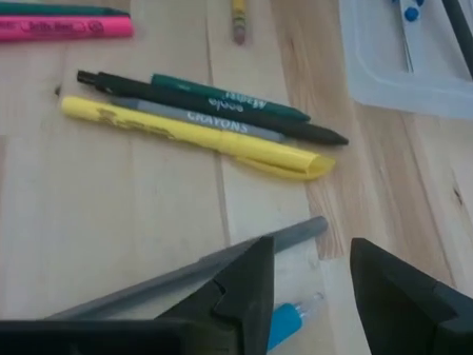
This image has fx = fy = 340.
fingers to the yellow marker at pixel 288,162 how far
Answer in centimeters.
Around 7.9 centimeters
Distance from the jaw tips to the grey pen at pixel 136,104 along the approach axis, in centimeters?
Around 7.8 centimeters
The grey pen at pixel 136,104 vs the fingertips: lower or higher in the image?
Higher
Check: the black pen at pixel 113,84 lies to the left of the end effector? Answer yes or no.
Yes
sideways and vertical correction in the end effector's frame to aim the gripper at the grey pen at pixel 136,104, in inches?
Left: 3.3 inches / up: 1.4 inches
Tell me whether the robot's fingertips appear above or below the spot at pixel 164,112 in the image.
Below
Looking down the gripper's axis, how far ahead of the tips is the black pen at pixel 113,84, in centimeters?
Around 8.1 centimeters
